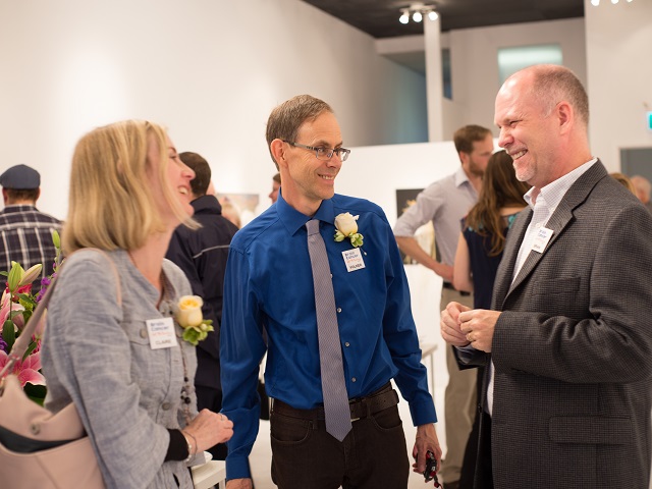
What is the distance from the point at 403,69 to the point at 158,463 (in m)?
13.8

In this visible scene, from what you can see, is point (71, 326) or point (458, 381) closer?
point (71, 326)

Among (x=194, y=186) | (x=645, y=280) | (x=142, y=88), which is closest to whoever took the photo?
(x=645, y=280)

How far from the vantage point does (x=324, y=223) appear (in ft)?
8.21

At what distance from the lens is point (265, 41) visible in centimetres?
958

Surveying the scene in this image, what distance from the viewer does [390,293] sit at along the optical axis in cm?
260

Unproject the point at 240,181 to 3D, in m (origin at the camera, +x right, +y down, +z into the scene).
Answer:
(-0.92, -0.68, 9.06)

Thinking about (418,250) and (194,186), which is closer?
(194,186)

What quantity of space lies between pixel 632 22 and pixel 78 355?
1045 centimetres

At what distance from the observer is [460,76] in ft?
45.4

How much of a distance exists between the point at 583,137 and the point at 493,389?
28.7 inches

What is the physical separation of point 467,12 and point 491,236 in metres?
9.32

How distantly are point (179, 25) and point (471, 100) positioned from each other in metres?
7.19

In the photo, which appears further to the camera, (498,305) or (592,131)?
(592,131)

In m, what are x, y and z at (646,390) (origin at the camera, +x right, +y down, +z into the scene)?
(0.83, 0.38, 2.15)

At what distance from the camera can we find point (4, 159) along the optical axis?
5654mm

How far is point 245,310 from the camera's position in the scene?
2.42 meters

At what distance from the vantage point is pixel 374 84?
524 inches

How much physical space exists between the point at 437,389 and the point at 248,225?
6333 millimetres

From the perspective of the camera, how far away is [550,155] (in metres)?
2.23

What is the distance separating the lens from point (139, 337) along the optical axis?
5.62ft

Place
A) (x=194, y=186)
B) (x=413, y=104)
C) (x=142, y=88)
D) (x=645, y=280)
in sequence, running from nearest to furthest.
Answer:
(x=645, y=280), (x=194, y=186), (x=142, y=88), (x=413, y=104)

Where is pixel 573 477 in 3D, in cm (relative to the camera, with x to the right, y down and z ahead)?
(61, 58, 207)
